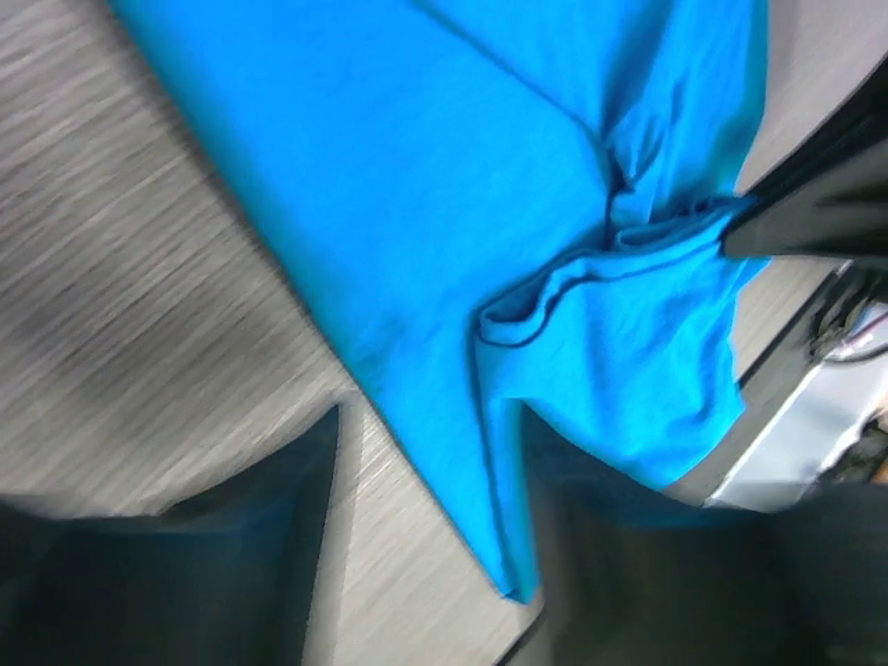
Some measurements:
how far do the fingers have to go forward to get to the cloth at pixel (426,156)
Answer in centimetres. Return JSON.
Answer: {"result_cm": 5.0}
